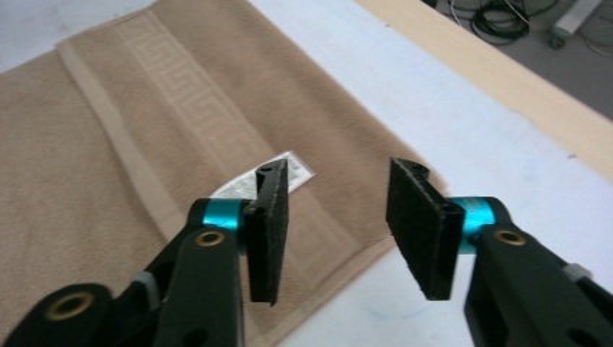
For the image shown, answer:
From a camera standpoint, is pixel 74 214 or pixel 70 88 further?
pixel 70 88

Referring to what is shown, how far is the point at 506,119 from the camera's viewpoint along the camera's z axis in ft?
0.858

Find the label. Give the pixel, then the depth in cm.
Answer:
(295,169), 24.3 cm

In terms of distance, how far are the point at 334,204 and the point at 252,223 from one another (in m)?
0.158

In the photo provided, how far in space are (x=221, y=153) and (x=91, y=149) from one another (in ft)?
0.357

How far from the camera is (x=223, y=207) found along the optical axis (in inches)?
3.18

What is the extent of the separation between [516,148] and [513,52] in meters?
1.177

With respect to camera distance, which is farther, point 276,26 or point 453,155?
point 276,26

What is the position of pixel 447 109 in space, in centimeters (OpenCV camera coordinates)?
(12.1, -5.5, 26.8)

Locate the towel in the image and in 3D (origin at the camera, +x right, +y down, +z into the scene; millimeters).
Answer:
(145,145), at (-132, -23, 257)

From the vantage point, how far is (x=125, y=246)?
21.7cm

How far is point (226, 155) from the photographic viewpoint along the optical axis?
25.1cm

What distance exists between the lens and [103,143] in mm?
258

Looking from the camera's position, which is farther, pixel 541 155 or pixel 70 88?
pixel 70 88

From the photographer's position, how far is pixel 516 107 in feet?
0.880

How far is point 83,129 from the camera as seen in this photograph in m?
0.266

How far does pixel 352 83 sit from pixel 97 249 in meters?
0.239

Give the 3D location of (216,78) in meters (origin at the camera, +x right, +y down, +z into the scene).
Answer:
(-0.083, -0.087, 0.289)

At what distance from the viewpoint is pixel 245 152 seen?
0.824ft
